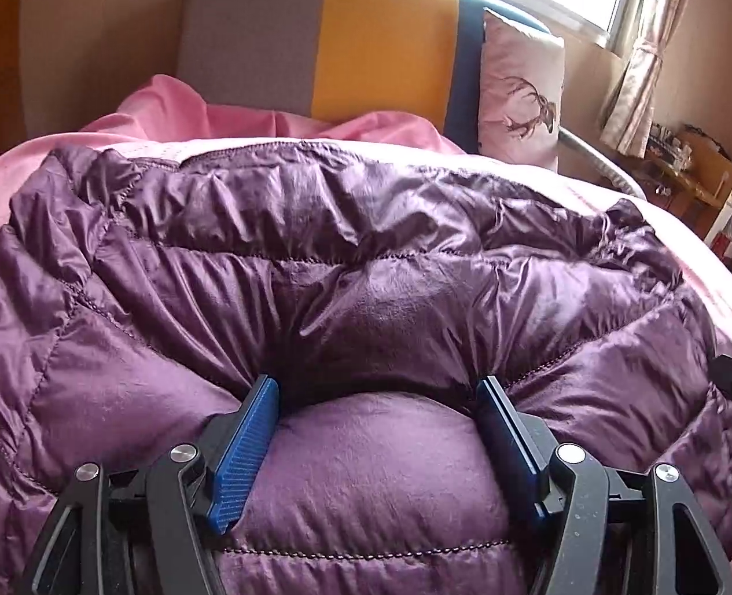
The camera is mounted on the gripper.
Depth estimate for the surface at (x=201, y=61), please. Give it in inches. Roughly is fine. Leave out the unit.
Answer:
27
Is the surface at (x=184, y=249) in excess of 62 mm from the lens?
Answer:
yes
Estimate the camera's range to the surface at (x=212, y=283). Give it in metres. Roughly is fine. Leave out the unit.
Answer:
0.14
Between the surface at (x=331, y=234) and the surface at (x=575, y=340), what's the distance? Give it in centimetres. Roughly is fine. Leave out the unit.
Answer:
11
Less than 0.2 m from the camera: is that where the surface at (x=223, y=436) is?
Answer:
yes
